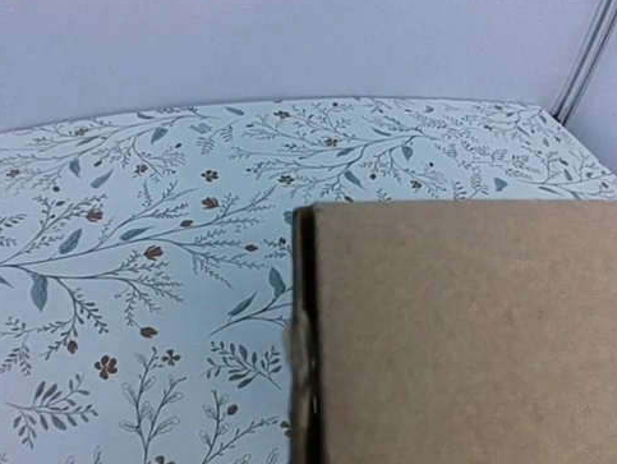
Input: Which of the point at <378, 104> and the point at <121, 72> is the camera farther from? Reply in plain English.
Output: Between the point at <121, 72> and the point at <378, 104>, the one that lies farther from the camera is the point at <378, 104>.
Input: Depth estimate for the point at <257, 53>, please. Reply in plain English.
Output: In camera coordinates, the point at <257, 53> has a depth of 49 cm.
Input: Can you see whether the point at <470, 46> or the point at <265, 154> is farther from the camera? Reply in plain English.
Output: Of the point at <470, 46> and the point at <265, 154>, the one with the larger depth is the point at <470, 46>.
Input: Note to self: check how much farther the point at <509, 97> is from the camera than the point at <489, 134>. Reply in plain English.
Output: The offset in depth of the point at <509, 97> relative to the point at <489, 134> is 10 cm.
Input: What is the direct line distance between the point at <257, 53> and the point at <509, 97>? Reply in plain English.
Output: The point at <257, 53> and the point at <509, 97> sit about 44 cm from each other.
